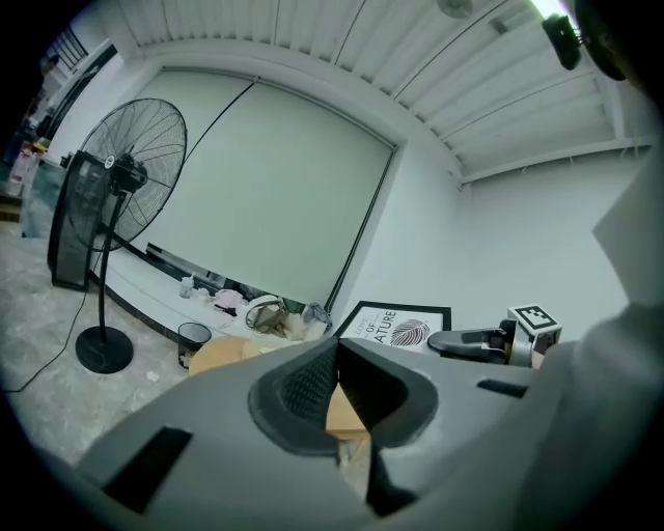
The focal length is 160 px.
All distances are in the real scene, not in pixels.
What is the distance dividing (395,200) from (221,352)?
5.304ft

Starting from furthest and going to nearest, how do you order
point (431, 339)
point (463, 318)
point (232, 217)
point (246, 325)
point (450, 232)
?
point (450, 232)
point (463, 318)
point (232, 217)
point (246, 325)
point (431, 339)

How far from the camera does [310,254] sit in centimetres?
134.4

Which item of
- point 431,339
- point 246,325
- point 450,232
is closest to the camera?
point 431,339

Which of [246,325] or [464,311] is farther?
[464,311]

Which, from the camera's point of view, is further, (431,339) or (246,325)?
(246,325)

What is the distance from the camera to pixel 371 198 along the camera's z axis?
1.471 meters

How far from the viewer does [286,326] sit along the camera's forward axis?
1.131 meters

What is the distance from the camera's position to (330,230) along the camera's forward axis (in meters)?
1.375

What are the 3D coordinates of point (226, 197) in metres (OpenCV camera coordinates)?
(-0.850, -0.532, 1.052)

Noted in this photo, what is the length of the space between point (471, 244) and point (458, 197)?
688 millimetres

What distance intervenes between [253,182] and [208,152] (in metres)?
0.524

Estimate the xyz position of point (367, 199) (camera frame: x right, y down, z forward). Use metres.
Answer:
(0.339, -0.637, 1.459)

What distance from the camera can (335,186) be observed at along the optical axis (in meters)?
1.336

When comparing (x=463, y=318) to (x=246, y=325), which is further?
(x=463, y=318)

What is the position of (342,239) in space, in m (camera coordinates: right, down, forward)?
(0.088, -0.231, 1.426)

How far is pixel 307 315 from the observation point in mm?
1285

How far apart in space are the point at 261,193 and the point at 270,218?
0.219 metres

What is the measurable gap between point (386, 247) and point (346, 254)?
0.379 metres

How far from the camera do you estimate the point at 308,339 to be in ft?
3.758

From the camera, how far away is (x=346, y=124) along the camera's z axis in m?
1.286

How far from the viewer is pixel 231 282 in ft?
3.790

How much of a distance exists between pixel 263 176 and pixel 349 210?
2.648ft
